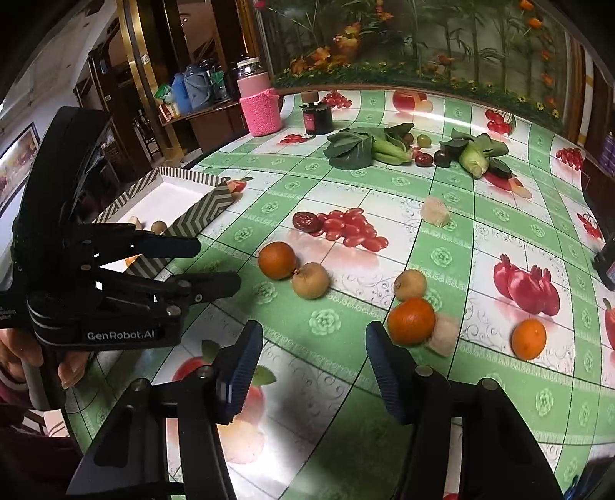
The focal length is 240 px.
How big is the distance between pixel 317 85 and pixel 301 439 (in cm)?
142.3

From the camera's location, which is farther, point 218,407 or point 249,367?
point 249,367

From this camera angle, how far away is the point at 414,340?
0.130 meters

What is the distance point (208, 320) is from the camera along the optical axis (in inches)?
7.05

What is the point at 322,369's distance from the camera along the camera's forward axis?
0.145 metres

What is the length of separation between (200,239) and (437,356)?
264 millimetres

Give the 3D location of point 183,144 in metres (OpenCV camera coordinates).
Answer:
(-1.179, -1.092, 1.698)

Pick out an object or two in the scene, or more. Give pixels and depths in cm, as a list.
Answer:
- dark jar (317,119): 38.8 cm

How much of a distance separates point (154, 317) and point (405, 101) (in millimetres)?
550

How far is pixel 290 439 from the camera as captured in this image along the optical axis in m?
0.116

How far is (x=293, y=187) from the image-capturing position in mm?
291

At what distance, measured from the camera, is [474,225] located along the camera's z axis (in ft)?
0.678

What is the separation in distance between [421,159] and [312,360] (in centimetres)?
29.2

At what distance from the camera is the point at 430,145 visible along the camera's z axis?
33.8cm

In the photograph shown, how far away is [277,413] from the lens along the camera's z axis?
0.128m

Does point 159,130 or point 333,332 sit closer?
point 333,332

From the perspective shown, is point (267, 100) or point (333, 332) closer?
point (333, 332)

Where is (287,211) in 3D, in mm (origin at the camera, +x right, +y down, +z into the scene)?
(-30, -60, 259)
